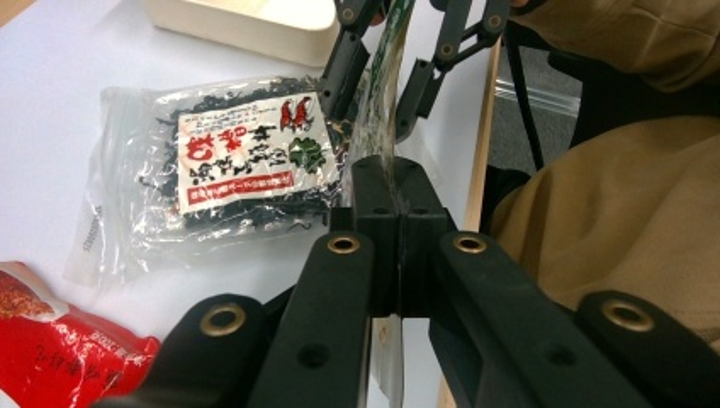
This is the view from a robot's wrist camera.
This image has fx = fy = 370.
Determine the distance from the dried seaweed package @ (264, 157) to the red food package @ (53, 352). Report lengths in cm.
approx 18 cm

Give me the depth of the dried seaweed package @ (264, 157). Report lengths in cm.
That's 29 cm.

